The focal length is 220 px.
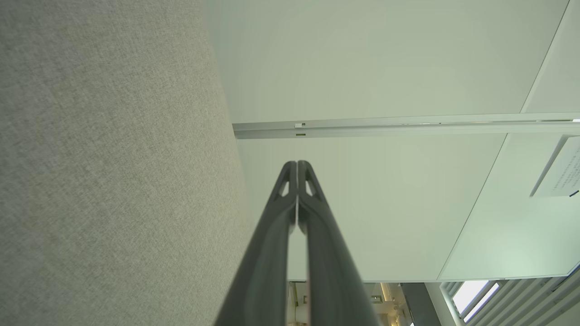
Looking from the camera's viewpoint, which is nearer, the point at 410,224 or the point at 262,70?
the point at 262,70

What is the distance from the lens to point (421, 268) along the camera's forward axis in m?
1.192

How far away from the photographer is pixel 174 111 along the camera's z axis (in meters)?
0.237

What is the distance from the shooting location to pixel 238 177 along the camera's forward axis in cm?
45.8

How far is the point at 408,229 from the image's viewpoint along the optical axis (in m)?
1.025

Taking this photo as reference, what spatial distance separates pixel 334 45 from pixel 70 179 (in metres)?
0.655

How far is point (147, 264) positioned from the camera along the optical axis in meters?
0.193

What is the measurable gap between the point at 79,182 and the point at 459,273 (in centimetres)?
158.7

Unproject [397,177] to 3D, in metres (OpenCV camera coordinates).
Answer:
(0.426, 0.083, 0.867)

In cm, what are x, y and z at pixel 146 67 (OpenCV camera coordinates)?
(-12.9, -8.1, 19.6)

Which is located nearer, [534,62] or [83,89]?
[83,89]

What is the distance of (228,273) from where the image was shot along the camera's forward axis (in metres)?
0.372

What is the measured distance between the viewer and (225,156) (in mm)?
383

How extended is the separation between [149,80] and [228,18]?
1.700 ft

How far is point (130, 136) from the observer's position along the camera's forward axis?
178 millimetres

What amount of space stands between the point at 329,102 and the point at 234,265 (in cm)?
55.1

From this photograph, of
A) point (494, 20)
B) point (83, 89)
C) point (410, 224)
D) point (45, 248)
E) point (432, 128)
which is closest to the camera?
point (45, 248)

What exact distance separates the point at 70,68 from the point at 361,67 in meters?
0.667

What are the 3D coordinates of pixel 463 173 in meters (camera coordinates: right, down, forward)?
(0.669, 0.065, 0.830)

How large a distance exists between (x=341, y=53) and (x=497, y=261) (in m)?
1.308

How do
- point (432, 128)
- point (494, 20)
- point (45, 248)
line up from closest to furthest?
1. point (45, 248)
2. point (494, 20)
3. point (432, 128)

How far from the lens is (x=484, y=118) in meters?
0.688

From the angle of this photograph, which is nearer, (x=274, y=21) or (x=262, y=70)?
(x=274, y=21)
